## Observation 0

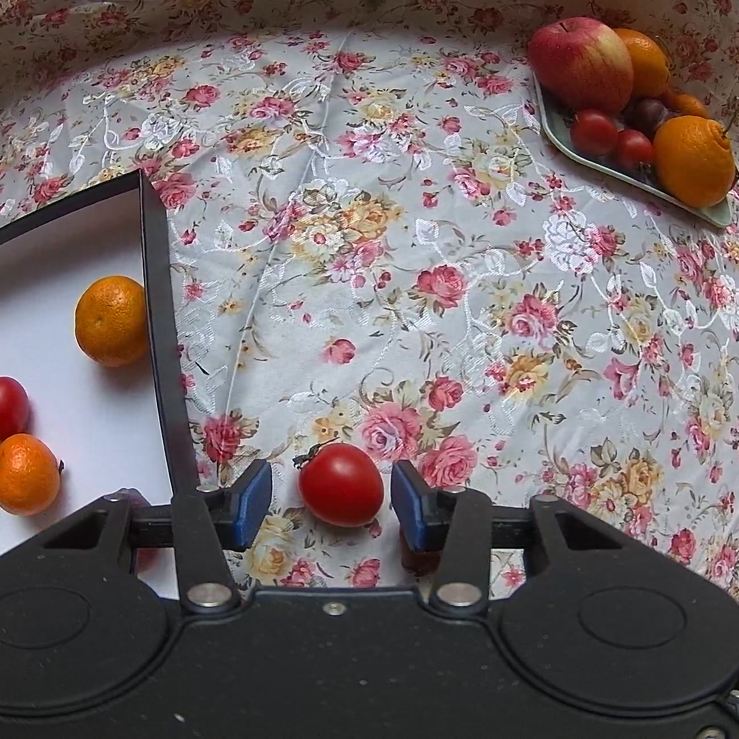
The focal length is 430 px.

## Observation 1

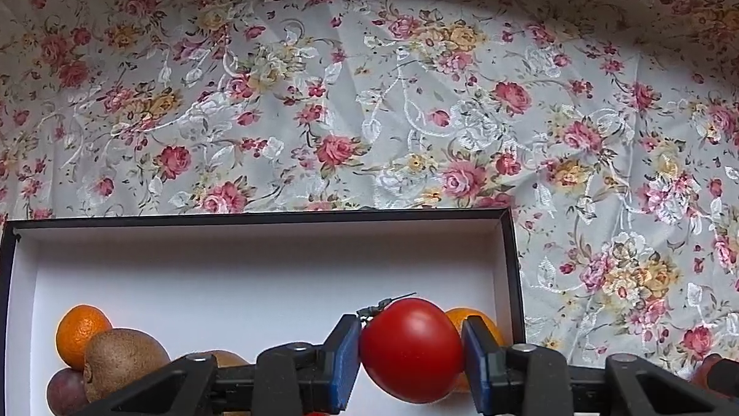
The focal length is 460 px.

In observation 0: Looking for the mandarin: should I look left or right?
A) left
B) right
A)
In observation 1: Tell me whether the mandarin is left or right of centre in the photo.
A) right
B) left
B)
